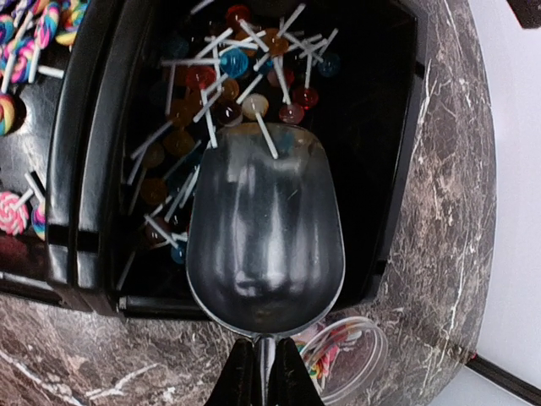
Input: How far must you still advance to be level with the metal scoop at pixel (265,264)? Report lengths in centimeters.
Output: 2.3 centimeters
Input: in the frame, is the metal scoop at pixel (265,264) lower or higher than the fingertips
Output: higher
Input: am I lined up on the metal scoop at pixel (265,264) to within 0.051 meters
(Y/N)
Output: Y
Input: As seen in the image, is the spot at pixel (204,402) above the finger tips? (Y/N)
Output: N
